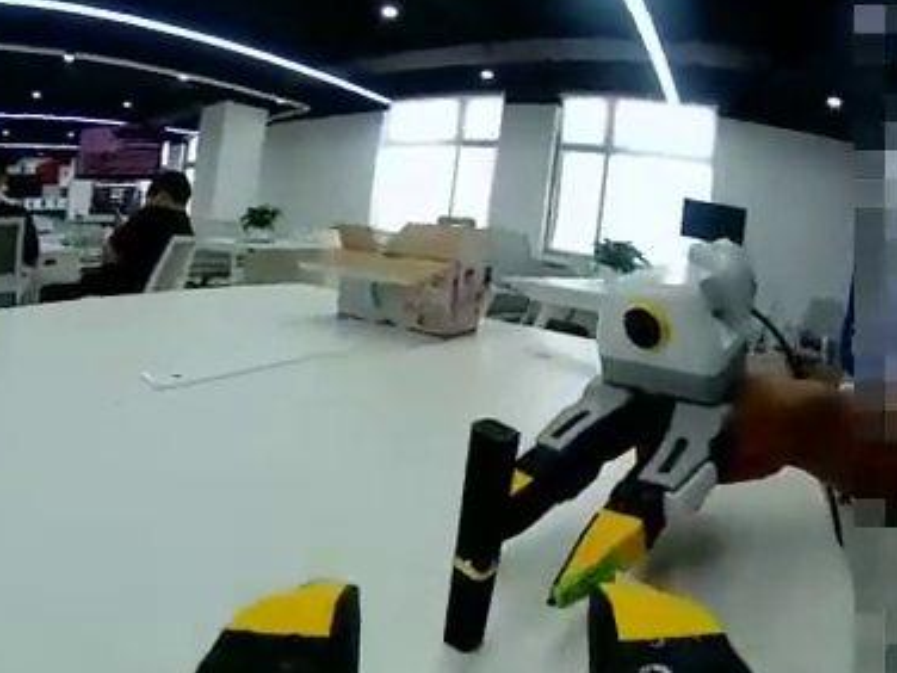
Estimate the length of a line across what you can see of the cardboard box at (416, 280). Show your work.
Real size ≈ 27.6 cm
Edge pixels: (339, 280), (492, 280)
Size in pixels = 492 − 339 = 153 px
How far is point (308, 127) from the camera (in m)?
6.120
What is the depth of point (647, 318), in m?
0.245
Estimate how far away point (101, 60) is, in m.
3.265
